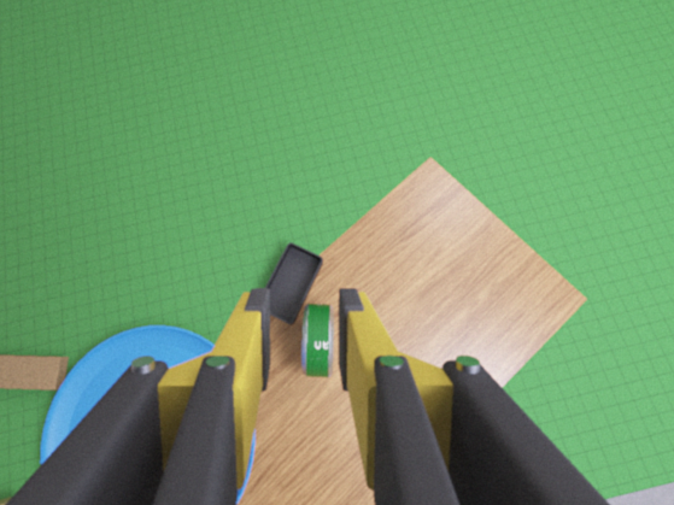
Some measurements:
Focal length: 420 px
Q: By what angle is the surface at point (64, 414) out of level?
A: 26 degrees
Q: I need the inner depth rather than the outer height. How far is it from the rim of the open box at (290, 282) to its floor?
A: 0.9 inches
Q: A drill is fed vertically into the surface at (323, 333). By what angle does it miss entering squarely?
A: 9 degrees
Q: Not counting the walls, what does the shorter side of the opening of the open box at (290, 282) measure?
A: 1.9 inches
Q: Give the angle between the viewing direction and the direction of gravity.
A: 12 degrees
